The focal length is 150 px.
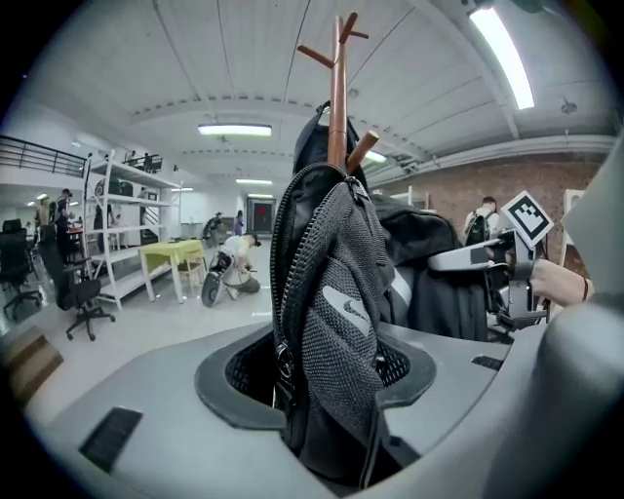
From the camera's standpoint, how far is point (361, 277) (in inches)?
3.11

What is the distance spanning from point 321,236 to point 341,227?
0.050ft

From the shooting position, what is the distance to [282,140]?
2.706 m

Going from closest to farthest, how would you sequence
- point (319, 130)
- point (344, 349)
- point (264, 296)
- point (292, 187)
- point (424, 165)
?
point (344, 349), point (292, 187), point (319, 130), point (264, 296), point (424, 165)

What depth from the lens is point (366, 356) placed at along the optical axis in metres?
0.062

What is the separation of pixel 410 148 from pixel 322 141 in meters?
3.395

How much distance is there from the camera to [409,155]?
103.12 inches

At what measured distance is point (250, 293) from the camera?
2041 mm

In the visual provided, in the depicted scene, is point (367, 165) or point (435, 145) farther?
point (367, 165)

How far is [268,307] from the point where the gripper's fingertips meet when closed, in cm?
190.1

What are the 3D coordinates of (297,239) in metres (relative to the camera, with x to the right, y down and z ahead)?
(-0.010, -0.006, 0.087)

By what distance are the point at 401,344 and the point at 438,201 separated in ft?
12.331

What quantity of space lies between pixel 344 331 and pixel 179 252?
2.287m

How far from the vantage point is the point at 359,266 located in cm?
8.1

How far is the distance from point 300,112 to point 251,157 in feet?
7.212

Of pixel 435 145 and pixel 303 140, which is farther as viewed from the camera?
pixel 435 145

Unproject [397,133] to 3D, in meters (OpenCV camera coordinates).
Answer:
(1.509, -2.151, 2.093)

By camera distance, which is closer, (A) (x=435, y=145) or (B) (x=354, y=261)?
(B) (x=354, y=261)

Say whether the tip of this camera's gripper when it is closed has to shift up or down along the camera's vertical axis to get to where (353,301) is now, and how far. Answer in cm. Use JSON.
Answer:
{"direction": "up", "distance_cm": 2.7}

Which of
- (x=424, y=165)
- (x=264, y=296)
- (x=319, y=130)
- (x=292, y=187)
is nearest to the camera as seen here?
(x=292, y=187)

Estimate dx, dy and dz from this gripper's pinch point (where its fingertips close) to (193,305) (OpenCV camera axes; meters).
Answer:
(-1.612, 0.689, 1.441)

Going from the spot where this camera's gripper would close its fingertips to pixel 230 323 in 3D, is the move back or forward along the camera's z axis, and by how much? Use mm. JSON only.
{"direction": "forward", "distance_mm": 1275}

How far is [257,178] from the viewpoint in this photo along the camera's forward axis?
429.1cm

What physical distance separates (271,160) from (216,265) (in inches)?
124.60

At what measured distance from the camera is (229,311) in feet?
5.159

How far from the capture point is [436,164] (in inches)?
87.51

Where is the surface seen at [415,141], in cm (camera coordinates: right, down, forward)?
(199.4, -214.3, 220.4)
